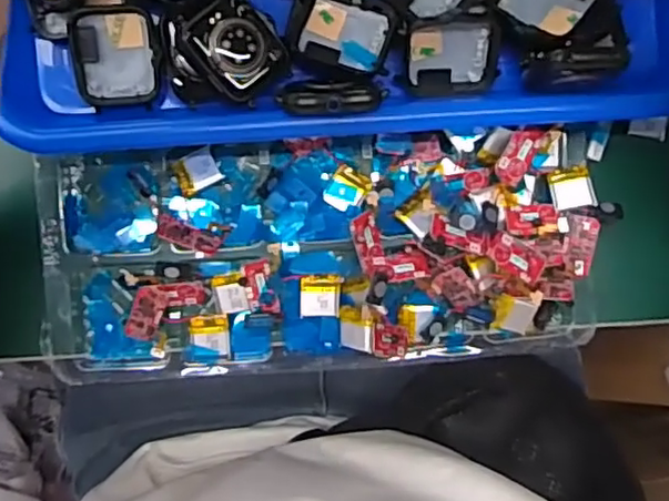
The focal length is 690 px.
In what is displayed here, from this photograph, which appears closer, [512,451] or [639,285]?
[639,285]

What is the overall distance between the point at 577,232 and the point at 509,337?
0.200 feet

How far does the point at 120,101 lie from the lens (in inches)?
12.53

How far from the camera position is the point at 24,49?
1.022 feet

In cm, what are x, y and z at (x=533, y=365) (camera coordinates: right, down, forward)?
(14.0, 8.1, 49.0)

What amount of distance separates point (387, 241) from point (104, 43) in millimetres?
157

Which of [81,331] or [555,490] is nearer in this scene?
[81,331]

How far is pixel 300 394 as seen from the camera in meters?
0.527

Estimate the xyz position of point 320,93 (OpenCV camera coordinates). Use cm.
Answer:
(-0.6, -6.6, 29.1)

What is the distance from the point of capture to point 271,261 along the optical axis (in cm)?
32.6

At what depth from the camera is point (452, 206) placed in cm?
33.3

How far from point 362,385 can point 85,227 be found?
0.914 ft

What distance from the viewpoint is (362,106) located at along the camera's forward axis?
291 millimetres

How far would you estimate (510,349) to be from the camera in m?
0.339

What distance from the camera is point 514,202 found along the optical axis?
0.331 meters

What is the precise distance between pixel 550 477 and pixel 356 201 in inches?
9.21

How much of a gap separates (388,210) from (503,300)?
0.070 m

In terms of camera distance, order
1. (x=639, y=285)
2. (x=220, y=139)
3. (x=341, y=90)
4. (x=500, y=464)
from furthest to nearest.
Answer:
(x=500, y=464), (x=639, y=285), (x=220, y=139), (x=341, y=90)

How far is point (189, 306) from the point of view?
338 mm

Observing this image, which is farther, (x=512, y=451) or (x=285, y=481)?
(x=512, y=451)

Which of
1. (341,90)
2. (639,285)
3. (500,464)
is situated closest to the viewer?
(341,90)

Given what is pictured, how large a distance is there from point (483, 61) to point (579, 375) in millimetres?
340

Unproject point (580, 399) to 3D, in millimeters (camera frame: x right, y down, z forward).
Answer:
(167, 101, 471)
